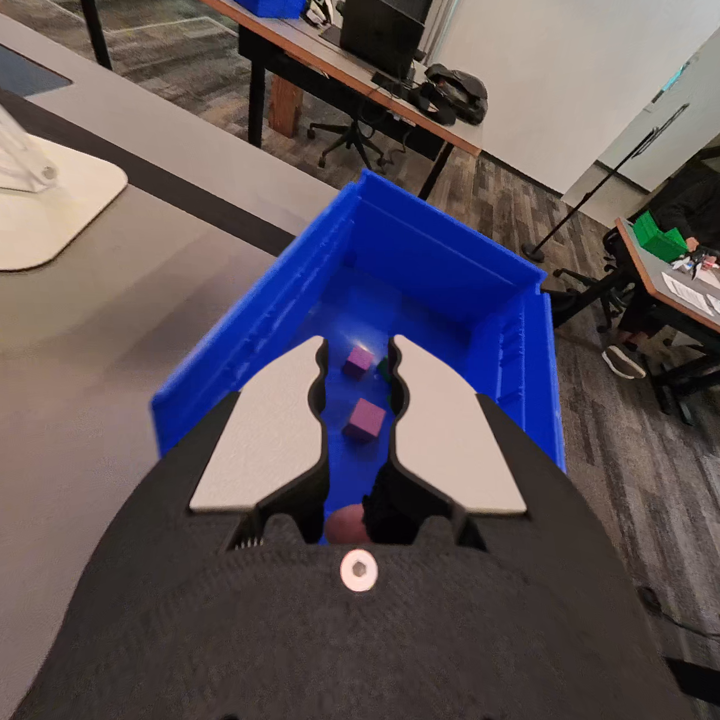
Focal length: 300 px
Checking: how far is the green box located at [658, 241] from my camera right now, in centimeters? 167
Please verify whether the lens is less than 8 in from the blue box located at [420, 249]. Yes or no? No.
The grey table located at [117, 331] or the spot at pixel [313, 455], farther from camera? grey table located at [117, 331]
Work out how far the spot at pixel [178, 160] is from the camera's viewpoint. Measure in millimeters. 364
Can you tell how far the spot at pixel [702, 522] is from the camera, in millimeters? 1771
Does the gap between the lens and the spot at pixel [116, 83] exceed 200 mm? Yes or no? Yes.
